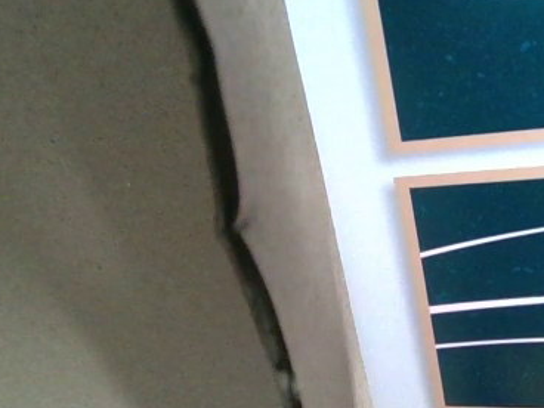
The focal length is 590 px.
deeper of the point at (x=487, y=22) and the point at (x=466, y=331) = point at (x=466, y=331)
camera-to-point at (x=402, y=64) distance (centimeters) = 39.9
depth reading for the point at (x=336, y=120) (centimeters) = 43.8
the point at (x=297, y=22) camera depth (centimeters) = 40.0
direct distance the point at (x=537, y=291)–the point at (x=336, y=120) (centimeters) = 23.8
